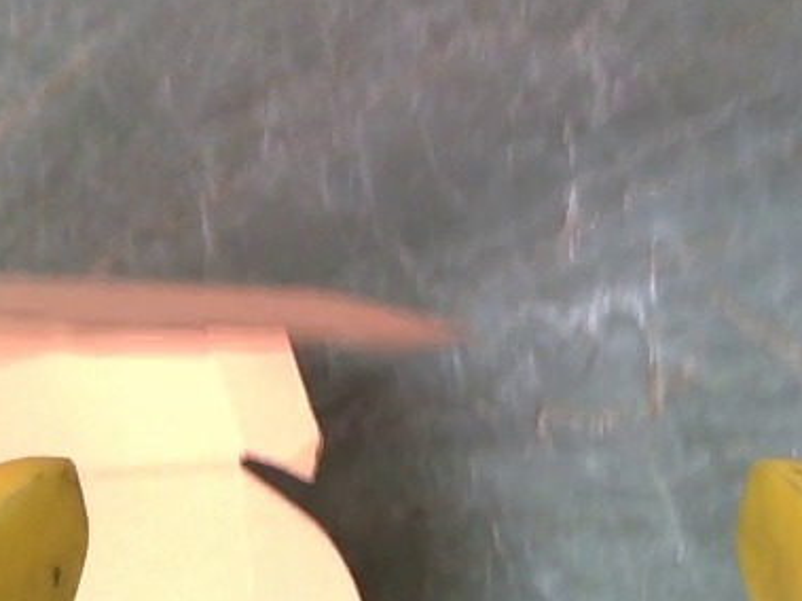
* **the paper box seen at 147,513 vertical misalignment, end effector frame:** 10.9 cm down
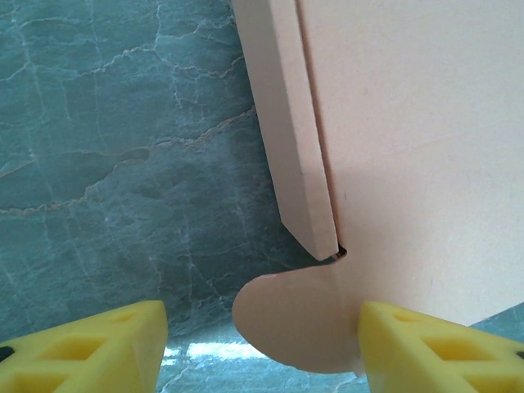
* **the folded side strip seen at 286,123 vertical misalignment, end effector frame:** 5.1 cm up
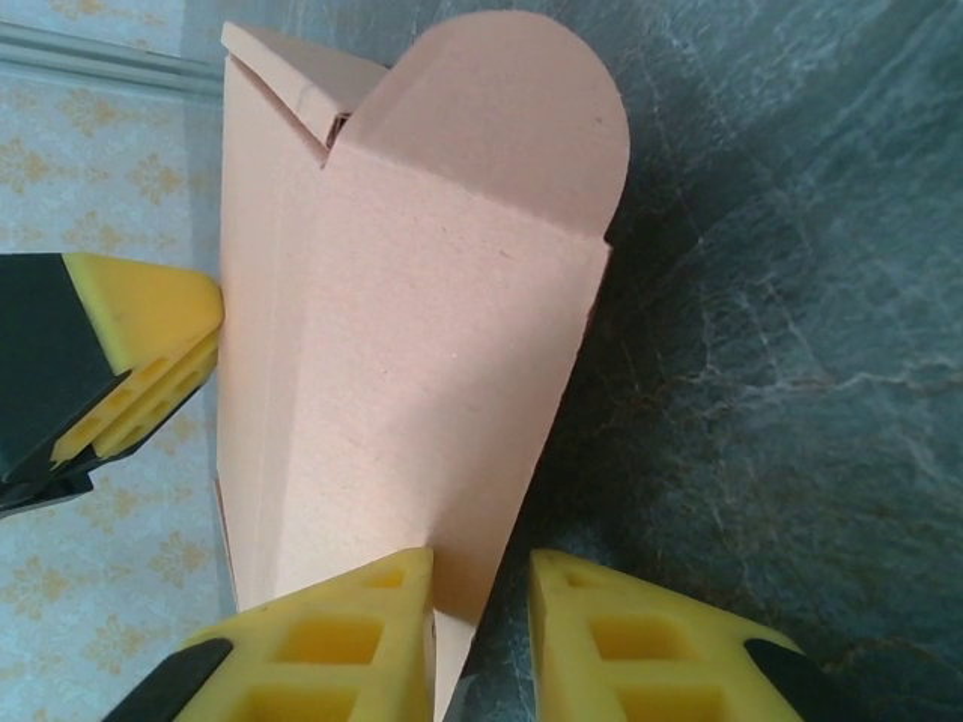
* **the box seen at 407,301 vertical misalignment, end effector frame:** 4.6 cm up
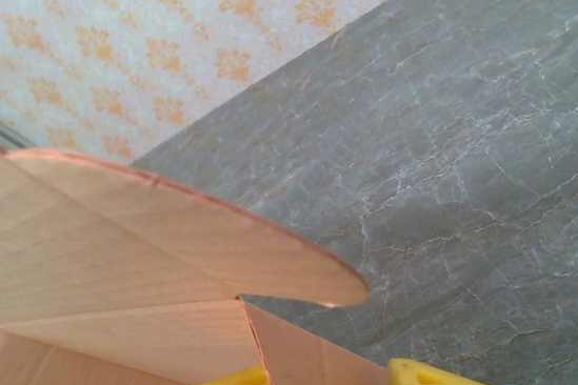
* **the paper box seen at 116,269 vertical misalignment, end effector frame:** 3.2 cm up
